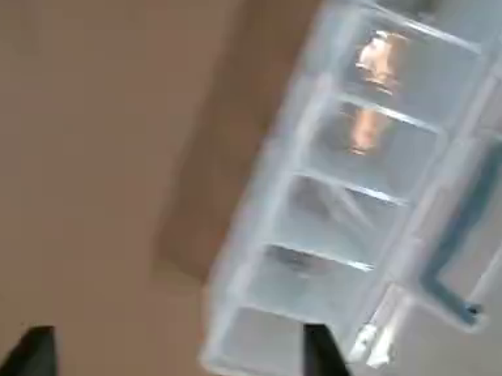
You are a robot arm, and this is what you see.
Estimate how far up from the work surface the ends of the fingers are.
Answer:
~29 cm
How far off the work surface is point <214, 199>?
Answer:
~0 cm
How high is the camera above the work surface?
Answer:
~41 cm
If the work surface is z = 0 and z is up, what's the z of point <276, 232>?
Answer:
~9 cm
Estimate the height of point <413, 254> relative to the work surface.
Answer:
~9 cm
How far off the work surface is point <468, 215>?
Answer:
~9 cm
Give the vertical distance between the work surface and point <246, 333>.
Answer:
~7 cm
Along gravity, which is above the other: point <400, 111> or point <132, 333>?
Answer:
point <400, 111>
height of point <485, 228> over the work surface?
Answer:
~9 cm
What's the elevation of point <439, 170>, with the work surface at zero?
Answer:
~10 cm
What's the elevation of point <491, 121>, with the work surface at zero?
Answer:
~9 cm
